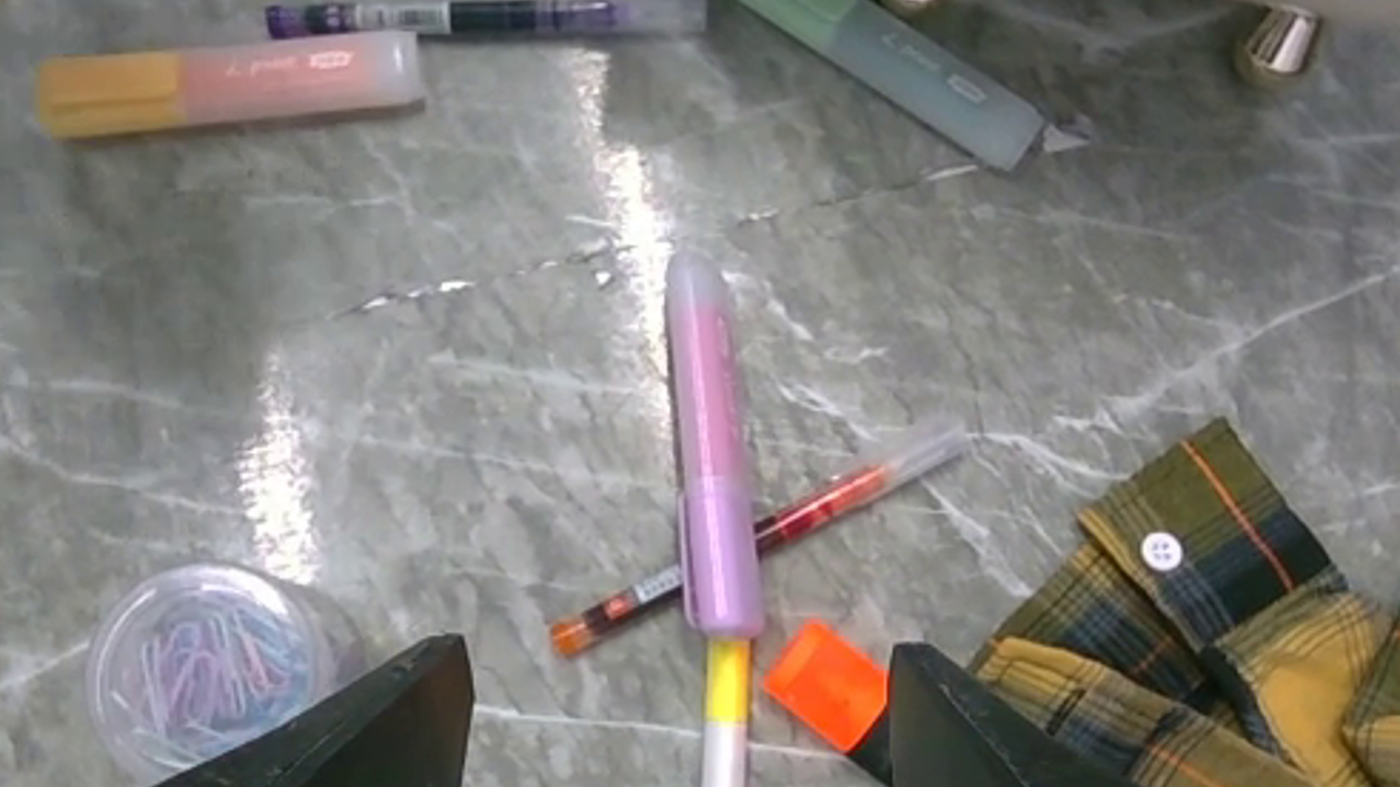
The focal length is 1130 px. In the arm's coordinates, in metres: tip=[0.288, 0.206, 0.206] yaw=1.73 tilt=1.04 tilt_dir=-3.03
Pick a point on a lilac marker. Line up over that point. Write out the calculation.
Lilac marker: at (725, 605)
Where the gripper would land: (650, 692)
Error right in the image ~ 0.020 m
Error up in the image ~ 0.024 m
Image right, in the arm's axes = (cos(yaw), sin(yaw)) = (cos(1.73), sin(1.73)) = (-0.159, 0.987)
Image up, in the arm's axes = (-sin(yaw), cos(yaw)) = (-0.987, -0.159)
Move = error right * image right + error up * image up = 0.020 * (-0.159, 0.987) + 0.024 * (-0.987, -0.159) = (-0.027, 0.016) m
Target = tip + move = (0.288, 0.206) + (-0.027, 0.016) = (0.261, 0.222) m
Length of the move = sqrt((-0.027)**2 + 0.016**2) = 0.031 m
Lined up before the move (within 0.02 m)? 0.031 >= 0.02, so no
